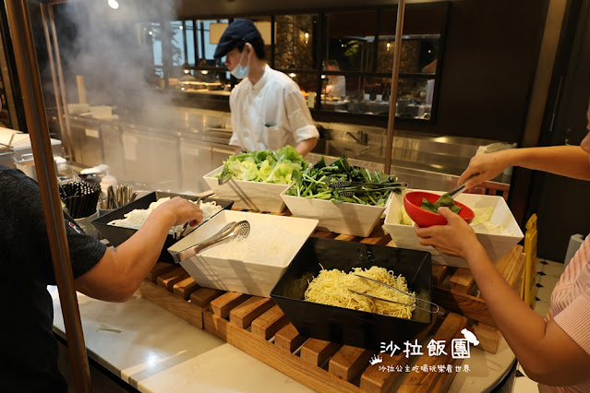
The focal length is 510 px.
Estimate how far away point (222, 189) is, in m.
1.681
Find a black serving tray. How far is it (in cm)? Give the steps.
Location: (344, 316)
Opposite edges: (272, 289), (429, 298)
Size in the image = √((429 - 272)² + (298 - 289)²) = 157 px
Actual size ≈ 34.0 cm
Distance = focal length × actual size / size in the image = 510 × 34.0 / 157 = 110.4 cm
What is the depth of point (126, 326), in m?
1.256
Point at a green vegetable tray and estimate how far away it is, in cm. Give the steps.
Location: (336, 214)
Opposite edges: (284, 202), (379, 221)
Size in the image = √((379 - 284)² + (221 - 202)²) = 97 px
Actual size ≈ 27.3 cm
Distance = focal length × actual size / size in the image = 510 × 27.3 / 97 = 143.5 cm
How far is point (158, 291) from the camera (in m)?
1.316
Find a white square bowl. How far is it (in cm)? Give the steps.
Location: (246, 253)
Opposite edges: (185, 267), (312, 232)
Size in the image = √((312 - 185)² + (267 - 232)²) = 132 px
Actual size ≈ 31.9 cm
Distance = focal length × actual size / size in the image = 510 × 31.9 / 132 = 123.2 cm
